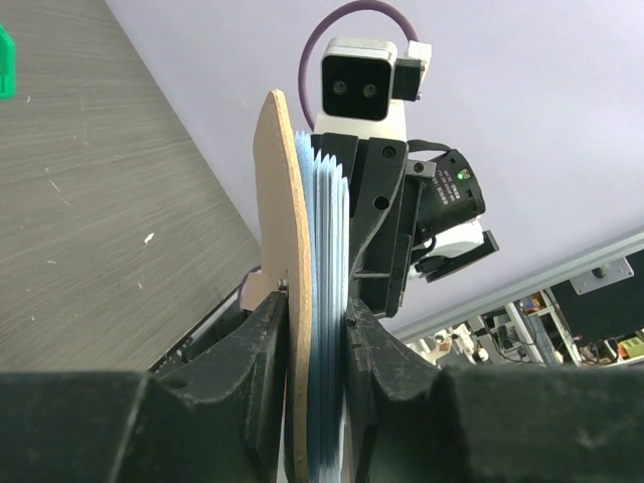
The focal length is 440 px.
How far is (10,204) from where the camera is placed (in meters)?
0.501

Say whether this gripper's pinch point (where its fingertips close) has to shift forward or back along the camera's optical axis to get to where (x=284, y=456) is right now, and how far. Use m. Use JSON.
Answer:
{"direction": "back", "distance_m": 0.039}

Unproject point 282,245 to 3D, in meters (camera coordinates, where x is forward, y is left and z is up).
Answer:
(0.132, 0.012, -0.001)

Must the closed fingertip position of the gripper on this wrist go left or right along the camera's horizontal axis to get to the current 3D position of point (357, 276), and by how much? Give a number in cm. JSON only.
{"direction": "right", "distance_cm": 2.2}

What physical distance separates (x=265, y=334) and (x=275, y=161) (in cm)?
5.5

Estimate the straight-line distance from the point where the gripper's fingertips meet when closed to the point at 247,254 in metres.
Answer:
0.753

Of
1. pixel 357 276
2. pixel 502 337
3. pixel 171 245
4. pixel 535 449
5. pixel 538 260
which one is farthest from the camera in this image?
pixel 502 337

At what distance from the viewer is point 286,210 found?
0.414 ft

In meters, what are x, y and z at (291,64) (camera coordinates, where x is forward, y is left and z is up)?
(0.836, 0.059, 0.339)

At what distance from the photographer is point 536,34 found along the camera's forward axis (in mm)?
730

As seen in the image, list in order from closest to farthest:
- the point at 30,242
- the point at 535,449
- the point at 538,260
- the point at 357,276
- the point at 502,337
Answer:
the point at 535,449, the point at 357,276, the point at 30,242, the point at 538,260, the point at 502,337

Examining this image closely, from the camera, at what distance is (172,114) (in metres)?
0.888

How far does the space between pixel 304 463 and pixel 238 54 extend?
2.855 ft

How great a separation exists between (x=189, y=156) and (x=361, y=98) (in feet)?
2.238

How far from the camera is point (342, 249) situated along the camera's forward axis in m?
0.129

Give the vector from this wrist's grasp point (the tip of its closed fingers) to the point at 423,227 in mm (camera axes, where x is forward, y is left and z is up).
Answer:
(168, -77, 29)

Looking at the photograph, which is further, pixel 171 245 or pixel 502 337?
pixel 502 337

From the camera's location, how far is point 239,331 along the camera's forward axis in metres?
0.102

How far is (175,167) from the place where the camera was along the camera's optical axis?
814 mm

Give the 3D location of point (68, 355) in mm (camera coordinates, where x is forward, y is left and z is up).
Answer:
(479, 282, -127)

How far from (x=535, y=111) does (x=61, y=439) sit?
86.8 centimetres

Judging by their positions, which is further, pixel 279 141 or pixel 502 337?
pixel 502 337

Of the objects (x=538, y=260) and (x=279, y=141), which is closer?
(x=279, y=141)

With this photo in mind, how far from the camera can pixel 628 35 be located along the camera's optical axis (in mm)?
701

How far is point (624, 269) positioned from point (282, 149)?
1015 mm

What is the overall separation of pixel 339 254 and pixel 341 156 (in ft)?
0.412

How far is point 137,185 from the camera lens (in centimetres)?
70.3
